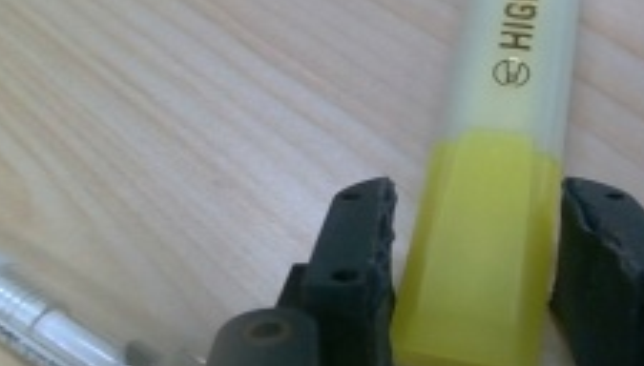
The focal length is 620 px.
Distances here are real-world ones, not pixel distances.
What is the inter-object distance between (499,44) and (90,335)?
0.091 metres

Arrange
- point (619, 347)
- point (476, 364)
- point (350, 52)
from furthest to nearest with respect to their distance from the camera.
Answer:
1. point (350, 52)
2. point (476, 364)
3. point (619, 347)

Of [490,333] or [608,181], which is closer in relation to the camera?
[490,333]

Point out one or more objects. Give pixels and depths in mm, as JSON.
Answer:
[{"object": "yellow highlighter", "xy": [516, 35], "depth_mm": 122}]

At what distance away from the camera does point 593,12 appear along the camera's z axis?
0.463 feet

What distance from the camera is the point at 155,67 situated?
0.511ft

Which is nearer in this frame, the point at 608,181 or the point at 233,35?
the point at 608,181

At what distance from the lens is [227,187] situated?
0.133 metres

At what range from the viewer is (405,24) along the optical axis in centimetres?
14.9

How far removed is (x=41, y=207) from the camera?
0.139m

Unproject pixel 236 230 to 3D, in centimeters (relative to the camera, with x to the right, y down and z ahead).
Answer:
(-1.6, 0.9, 12.7)

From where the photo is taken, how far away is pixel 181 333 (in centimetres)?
11.8

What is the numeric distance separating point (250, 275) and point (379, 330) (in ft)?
0.162

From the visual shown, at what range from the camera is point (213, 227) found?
129 millimetres

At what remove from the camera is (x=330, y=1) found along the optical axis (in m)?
0.158

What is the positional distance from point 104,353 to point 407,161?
65mm

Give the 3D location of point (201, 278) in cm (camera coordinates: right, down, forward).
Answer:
(-2.2, 1.8, 12.3)
